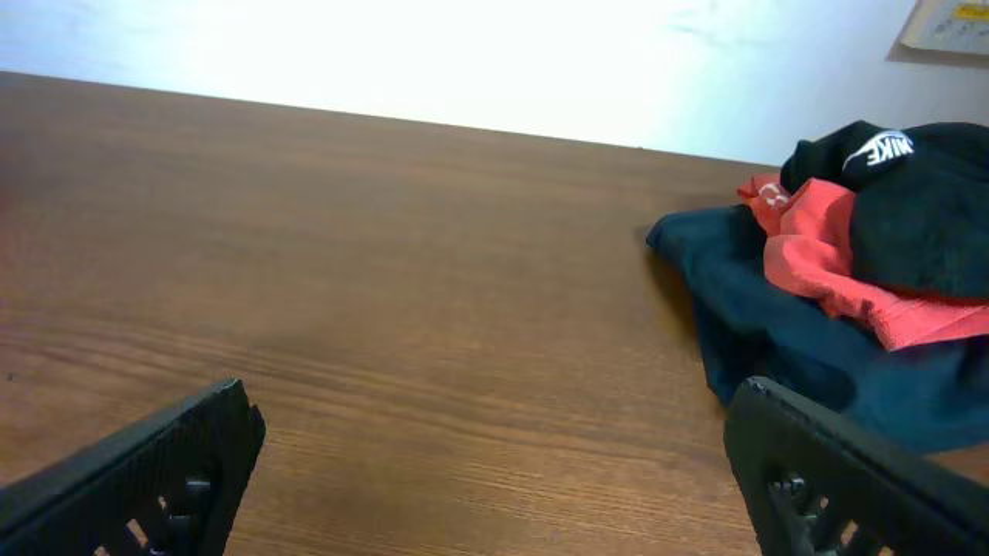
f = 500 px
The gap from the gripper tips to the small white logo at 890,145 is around 354 millimeters.
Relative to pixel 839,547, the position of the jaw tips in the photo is higher.
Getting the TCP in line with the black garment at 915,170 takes 250 millimeters to the right and 6 millimeters up.
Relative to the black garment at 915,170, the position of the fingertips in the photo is lower.
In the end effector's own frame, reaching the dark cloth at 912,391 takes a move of 214 millimeters to the right, 87 millimeters down and 136 millimeters forward.
